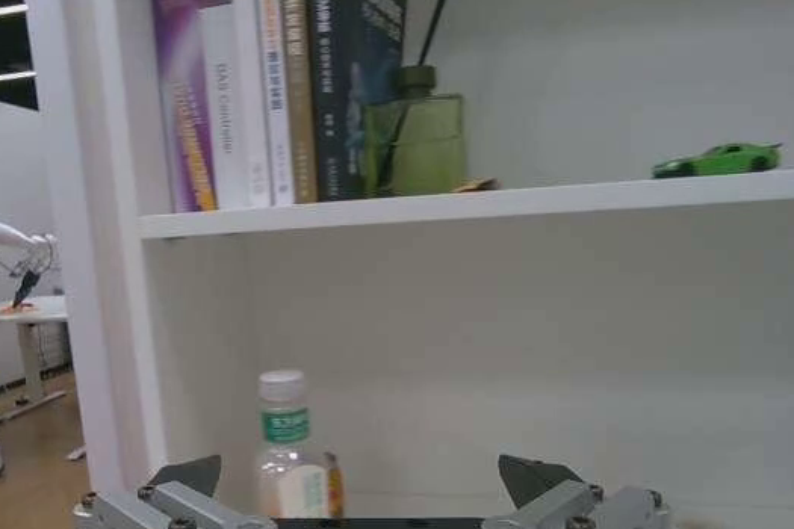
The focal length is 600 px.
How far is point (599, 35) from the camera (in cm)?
59.4
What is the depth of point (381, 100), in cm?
58.0
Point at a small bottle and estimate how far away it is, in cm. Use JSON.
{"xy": [413, 132], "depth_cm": 53.0}
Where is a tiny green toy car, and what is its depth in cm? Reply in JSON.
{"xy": [737, 156], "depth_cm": 42.9}
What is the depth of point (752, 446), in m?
0.632
